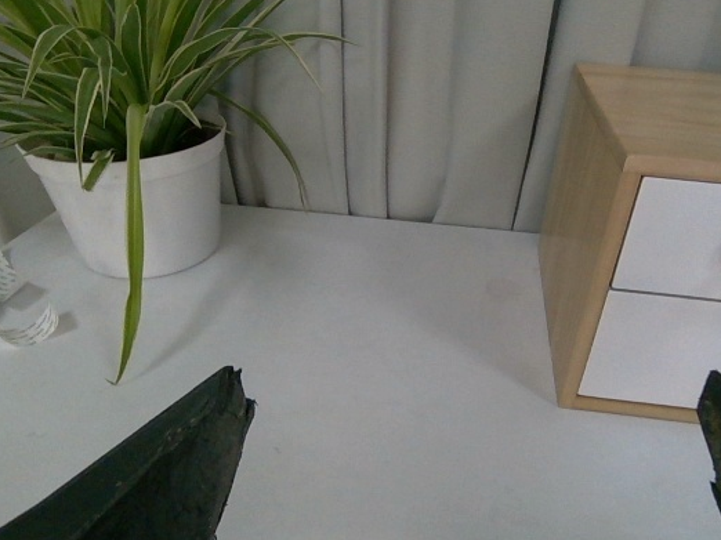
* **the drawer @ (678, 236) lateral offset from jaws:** 6.2in right
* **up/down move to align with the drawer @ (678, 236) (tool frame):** 3.0in down
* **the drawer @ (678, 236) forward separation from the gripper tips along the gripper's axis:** 9.3in
